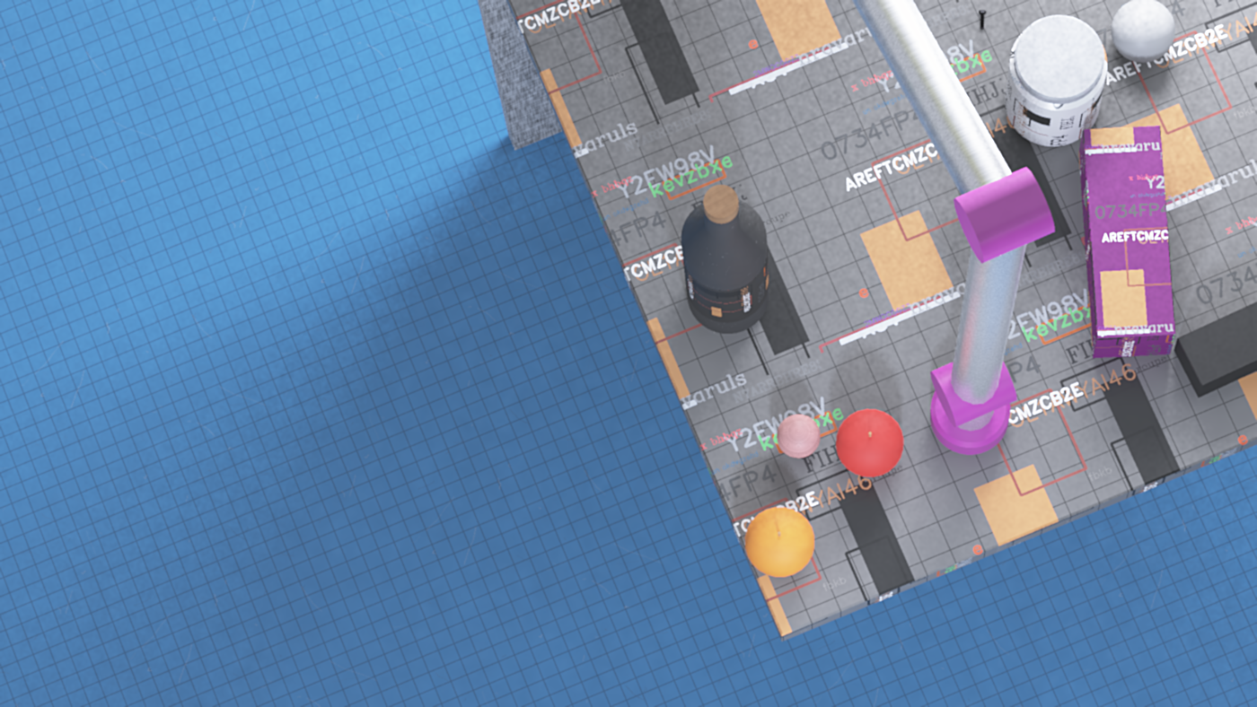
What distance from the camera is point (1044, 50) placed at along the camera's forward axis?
4071mm

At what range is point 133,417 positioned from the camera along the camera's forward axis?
490.8 cm

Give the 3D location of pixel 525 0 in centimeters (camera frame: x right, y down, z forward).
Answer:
(-9.7, -33.2, 424.8)

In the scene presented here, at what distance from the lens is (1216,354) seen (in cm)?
408.8

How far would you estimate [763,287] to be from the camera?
4.079 m

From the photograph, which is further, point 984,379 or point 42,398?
point 42,398

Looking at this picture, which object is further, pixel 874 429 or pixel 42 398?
pixel 42 398

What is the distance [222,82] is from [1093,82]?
4.199 ft

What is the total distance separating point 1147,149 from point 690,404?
47.8cm

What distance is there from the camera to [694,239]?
12.994ft

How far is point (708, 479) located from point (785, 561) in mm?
817

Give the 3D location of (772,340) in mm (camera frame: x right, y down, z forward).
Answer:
(133, -12, 4154)

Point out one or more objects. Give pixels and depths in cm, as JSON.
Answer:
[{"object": "bottle", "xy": [725, 262], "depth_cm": 395.9}, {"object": "box", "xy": [1127, 241], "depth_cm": 408.9}]

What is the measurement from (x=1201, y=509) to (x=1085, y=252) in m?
0.749

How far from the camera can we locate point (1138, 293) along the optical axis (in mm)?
4076

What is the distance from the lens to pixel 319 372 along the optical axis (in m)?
4.912

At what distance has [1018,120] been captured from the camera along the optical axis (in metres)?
4.158

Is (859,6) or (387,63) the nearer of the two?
(859,6)
